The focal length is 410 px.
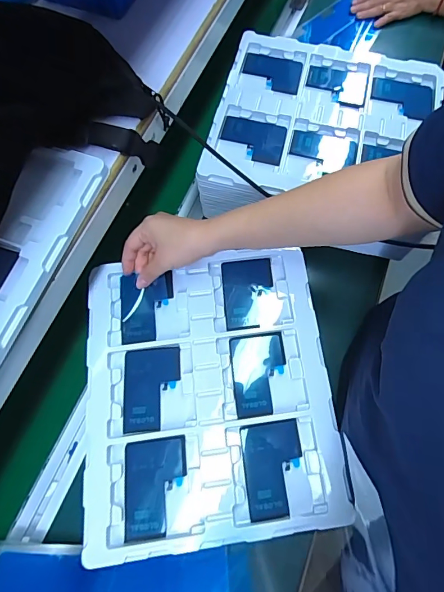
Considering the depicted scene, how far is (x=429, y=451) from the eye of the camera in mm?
239

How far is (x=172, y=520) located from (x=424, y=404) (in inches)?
12.97

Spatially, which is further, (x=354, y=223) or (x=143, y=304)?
(x=143, y=304)

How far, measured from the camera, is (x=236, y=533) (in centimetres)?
46.2

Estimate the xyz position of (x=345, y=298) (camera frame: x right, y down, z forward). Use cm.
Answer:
(20.6, -0.2, 66.7)

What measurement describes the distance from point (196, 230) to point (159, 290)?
0.107m

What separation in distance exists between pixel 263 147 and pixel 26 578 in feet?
1.861

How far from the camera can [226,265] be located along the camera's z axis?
546 mm

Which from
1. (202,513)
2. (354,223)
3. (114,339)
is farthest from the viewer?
(114,339)

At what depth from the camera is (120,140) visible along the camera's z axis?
1.347ft

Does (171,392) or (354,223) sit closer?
(354,223)

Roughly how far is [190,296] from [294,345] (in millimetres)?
145

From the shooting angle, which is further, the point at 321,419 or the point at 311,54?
the point at 311,54

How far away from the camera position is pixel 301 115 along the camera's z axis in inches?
21.34

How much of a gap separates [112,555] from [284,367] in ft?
0.835

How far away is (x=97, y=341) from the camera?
516 mm

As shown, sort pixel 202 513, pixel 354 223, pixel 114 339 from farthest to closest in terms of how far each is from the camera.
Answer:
pixel 114 339 → pixel 202 513 → pixel 354 223

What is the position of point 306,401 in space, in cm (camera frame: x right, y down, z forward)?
(9.9, 11.6, 49.1)

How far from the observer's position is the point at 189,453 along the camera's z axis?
1.594 feet

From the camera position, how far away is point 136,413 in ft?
1.641

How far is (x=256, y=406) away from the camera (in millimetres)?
495

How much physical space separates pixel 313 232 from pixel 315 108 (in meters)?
0.238

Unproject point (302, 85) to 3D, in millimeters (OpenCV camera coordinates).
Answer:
(122, -320, 563)
